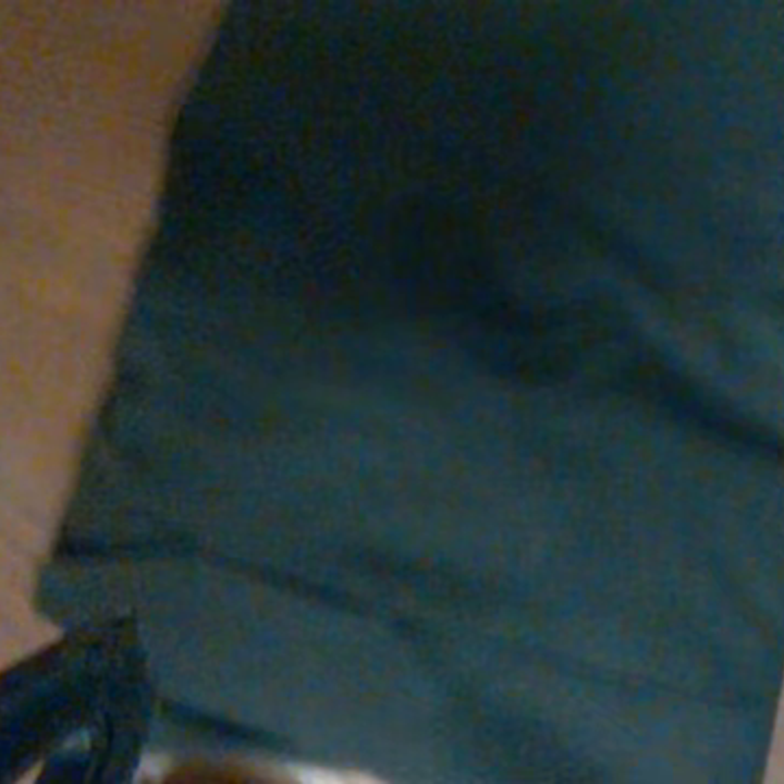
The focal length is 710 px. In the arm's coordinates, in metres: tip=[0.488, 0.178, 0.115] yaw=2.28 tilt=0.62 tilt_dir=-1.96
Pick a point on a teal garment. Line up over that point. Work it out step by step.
Teal garment: pixel (458, 456)
Going straight down, the gripper lands at: (600, 558)
Offset right in the picture ≈ -0.035 m
Offset up in the picture ≈ 0.025 m
Picture right, in the arm's axes = (cos(yaw), sin(yaw)) = (cos(2.28), sin(2.28)) = (-0.651, 0.759)
Picture up, in the arm's axes = (-sin(yaw), cos(yaw)) = (-0.759, -0.651)
Move = offset right × picture right + offset up × picture up = -0.035 × (-0.651, 0.759) + 0.025 × (-0.759, -0.651) = (0.004, -0.043) m
New position = tip + move = (0.488, 0.178) + (0.004, -0.043) = (0.492, 0.135) m
Length of the move = √(0.004² + (-0.043)²) = 0.043 m
Lined up before moving (within 0.02 m)? 0.043 ≥ 0.02, so no
